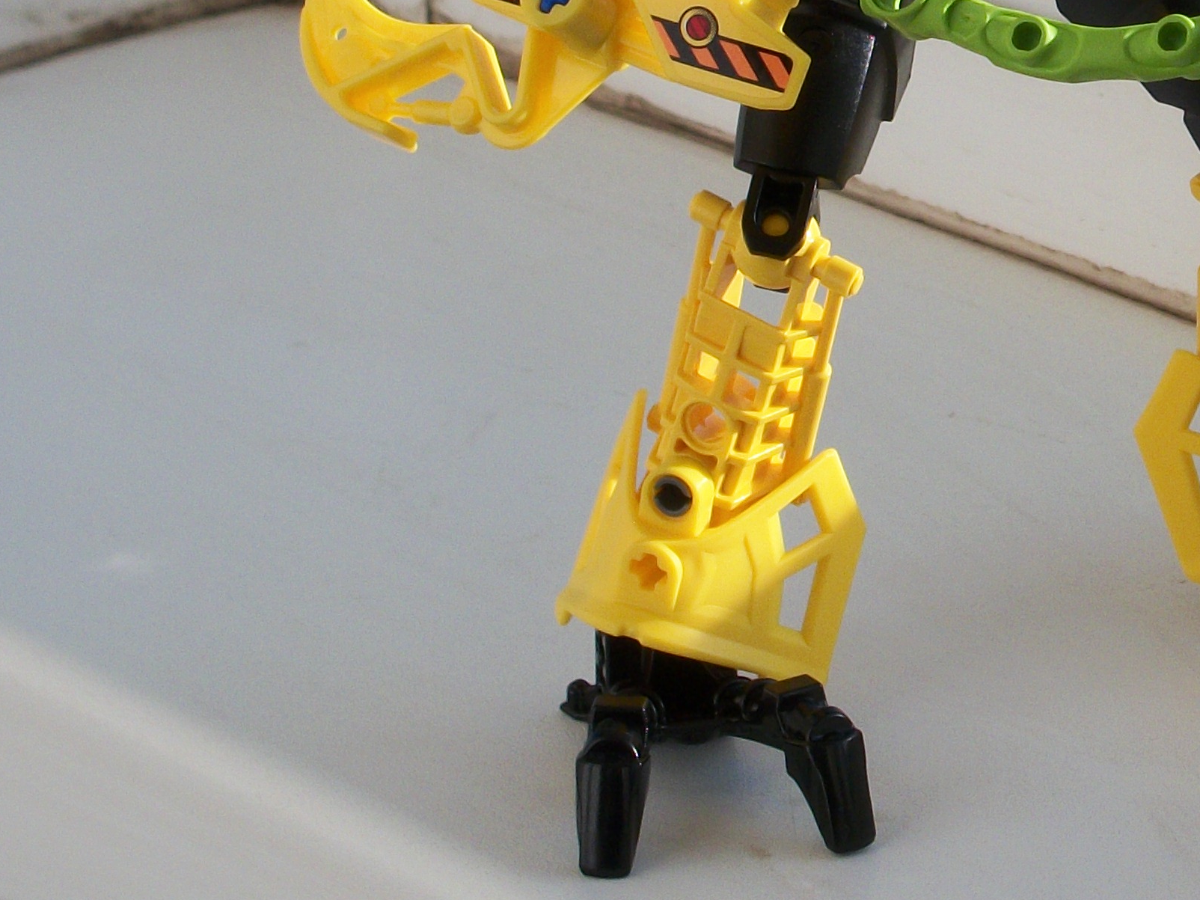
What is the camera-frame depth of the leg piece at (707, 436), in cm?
67.7
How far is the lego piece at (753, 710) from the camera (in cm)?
66.8
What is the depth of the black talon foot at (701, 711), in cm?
66.8
